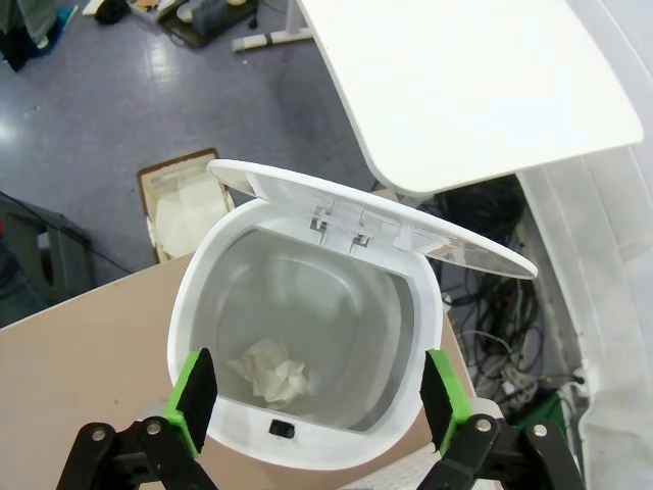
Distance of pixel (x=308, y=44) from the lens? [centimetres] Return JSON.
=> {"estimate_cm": 140.0}
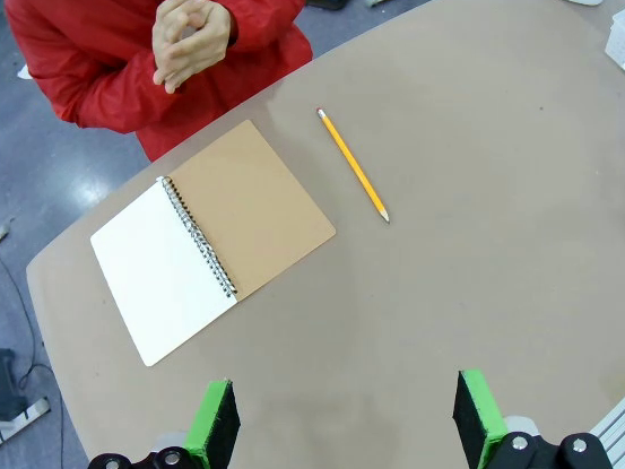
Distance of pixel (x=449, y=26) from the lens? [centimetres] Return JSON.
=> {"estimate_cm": 54.4}
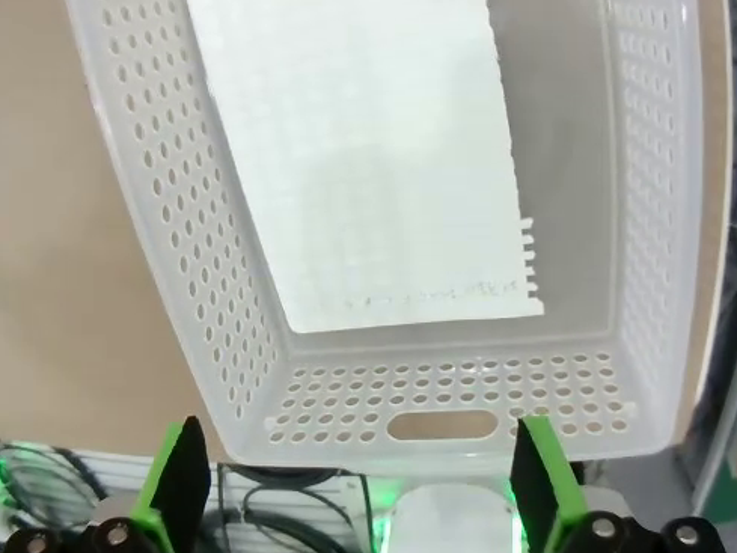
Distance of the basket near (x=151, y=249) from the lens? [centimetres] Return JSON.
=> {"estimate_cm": 20.8}
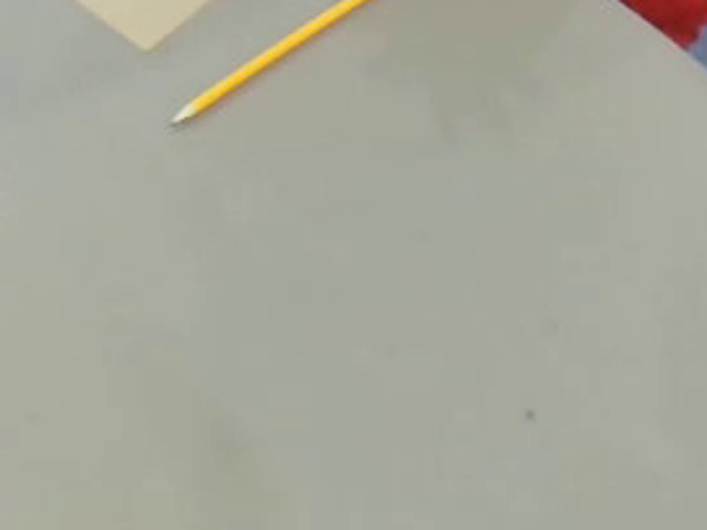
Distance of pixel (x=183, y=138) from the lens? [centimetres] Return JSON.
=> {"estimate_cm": 55.9}
